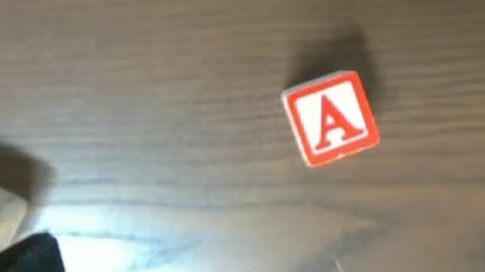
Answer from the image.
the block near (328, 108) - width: 0.030 meters
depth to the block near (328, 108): 0.210 meters
